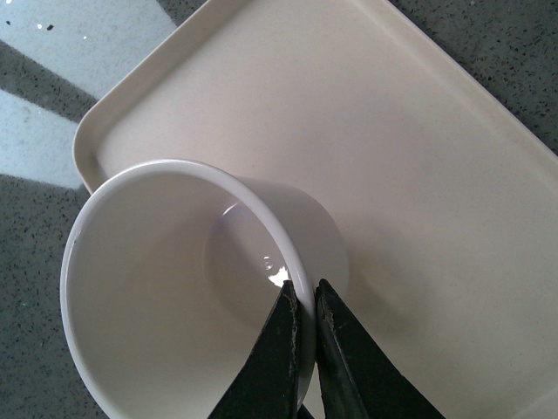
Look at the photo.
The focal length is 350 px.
(1) Let me check the distance from the point at (90, 375) to the point at (57, 99). Give it in centimeters. Tell me briefly.
Solution: 22.4 cm or so.
(2) Distance of the point at (434, 305) from the lens (centimeters)? Tell me briefly.
Solution: Looks like 18.6 cm.
(3) How far away does the point at (277, 401) sit from the point where this was shot (centimeters)? Tell me briefly.
Solution: Maybe 5.9 cm.
